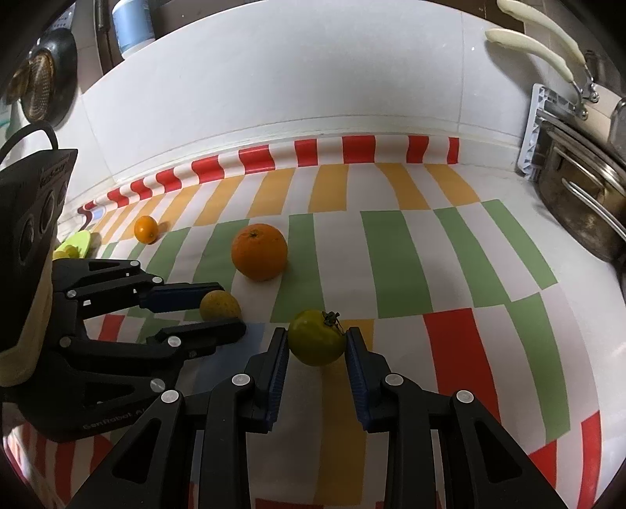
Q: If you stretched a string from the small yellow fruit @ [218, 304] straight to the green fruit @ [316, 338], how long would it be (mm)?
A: It comes to 68 mm.
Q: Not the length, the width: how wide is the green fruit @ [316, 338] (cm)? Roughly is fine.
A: Just about 3 cm.
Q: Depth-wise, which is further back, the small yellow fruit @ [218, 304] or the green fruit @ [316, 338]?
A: Looks like the small yellow fruit.
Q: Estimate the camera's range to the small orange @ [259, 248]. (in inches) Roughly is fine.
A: 6 in or so.
